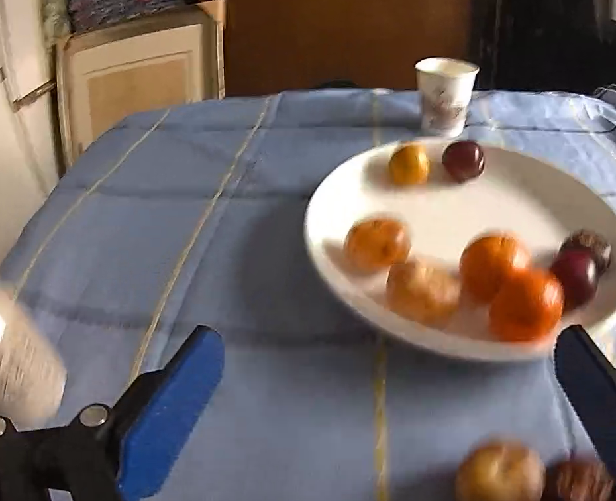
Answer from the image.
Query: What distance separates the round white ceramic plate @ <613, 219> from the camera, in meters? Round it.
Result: It's 0.26 meters away.
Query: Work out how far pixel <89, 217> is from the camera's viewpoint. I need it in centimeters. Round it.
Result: 38 centimeters, roughly.
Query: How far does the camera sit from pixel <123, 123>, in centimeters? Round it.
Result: 56 centimeters, roughly.
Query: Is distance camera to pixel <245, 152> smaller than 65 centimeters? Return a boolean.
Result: True
